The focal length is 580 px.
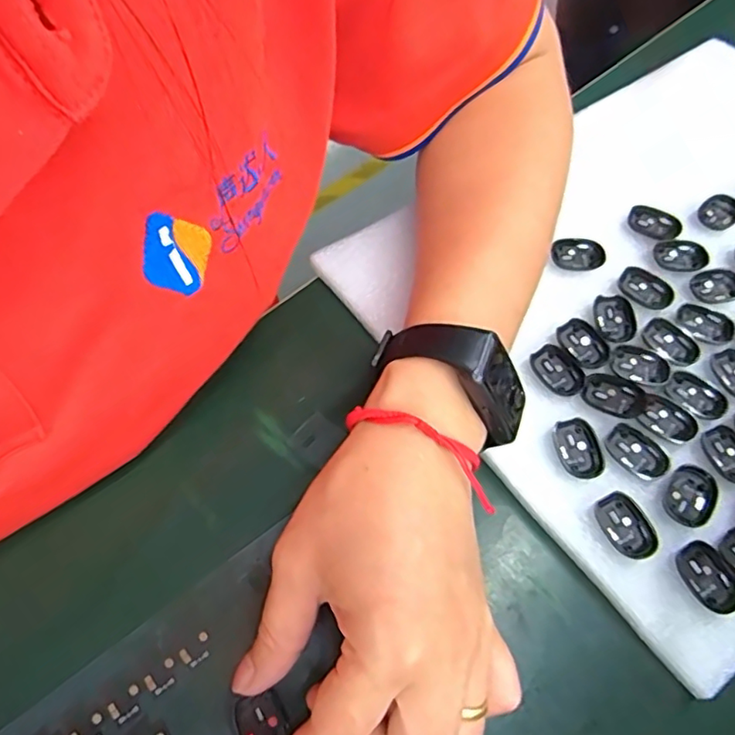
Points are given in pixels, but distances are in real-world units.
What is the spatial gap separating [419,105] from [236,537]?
20.6 centimetres

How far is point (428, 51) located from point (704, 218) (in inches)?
7.80

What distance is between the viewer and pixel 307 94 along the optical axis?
22.2 cm

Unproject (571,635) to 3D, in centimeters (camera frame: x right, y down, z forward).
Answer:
(8.3, 11.0, 23.9)

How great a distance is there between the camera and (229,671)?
0.220m

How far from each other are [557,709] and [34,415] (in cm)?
22.4

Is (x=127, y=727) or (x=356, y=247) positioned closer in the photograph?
(x=127, y=727)

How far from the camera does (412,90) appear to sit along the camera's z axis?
25.8 centimetres

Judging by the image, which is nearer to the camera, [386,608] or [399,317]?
[386,608]

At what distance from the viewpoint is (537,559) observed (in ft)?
0.832

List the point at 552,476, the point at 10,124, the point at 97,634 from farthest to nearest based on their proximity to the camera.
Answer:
the point at 552,476 > the point at 97,634 > the point at 10,124

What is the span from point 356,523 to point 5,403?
0.118m

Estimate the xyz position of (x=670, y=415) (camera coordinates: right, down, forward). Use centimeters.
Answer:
(14.0, 2.3, 28.1)

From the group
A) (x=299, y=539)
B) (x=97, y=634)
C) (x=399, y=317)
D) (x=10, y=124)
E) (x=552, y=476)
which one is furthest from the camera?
(x=399, y=317)

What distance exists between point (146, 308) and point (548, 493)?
18.4cm

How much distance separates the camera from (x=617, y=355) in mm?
294

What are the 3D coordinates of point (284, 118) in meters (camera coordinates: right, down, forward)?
(-0.031, -0.091, 0.218)

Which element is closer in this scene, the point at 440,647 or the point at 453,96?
the point at 440,647

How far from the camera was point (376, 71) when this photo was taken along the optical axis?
0.249 meters

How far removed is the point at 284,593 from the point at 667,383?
206 mm

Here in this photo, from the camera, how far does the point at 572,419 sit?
0.896ft

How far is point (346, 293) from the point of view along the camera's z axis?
0.998ft

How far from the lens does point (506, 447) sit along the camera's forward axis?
0.267m
